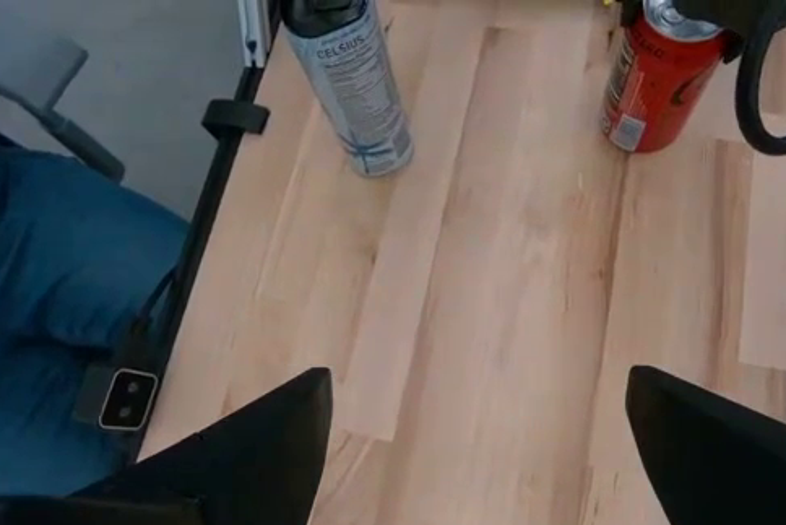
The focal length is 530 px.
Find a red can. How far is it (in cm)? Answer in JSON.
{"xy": [673, 46], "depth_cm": 31.2}
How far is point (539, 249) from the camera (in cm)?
41.2
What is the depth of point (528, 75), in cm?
45.4
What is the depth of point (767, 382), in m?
0.366
